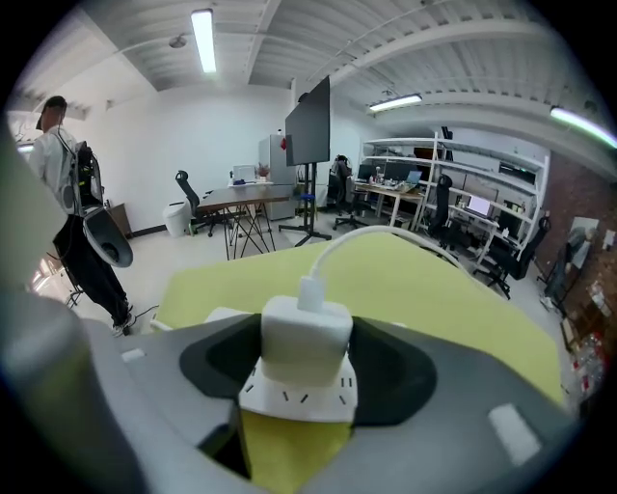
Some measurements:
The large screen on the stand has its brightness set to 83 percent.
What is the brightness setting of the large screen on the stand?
83 percent
Tell me which of the white cube-shaped charger at <305, 338> and the spot at <273, 235> is more distant from the lens.
the spot at <273, 235>
Less than 0.033 m between the lens and the spot at <284, 346>?
no
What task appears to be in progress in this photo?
A gripper appears to be plugging a charger into, or unplugging it from, a power strip.
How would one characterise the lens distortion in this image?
Strong fisheye distortion with dark corners
What is the distance between the camera and the spot at <331, 147>?
about 2.94 m
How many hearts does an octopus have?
Three hearts
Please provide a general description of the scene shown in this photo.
The photo shows a wide-angle view of a workspace with white walls, desks, office chairs, shelving and a large dark screen on a stand. In the foreground, a gripper is at a white cube-shaped charger with a cable, above a white power strip on a yellow-green surface. A person wearing a cap and carrying equipment on their back stands at the left.
Is the spot at <365, 170> less than 4 m away from where the picture was taken?
yes
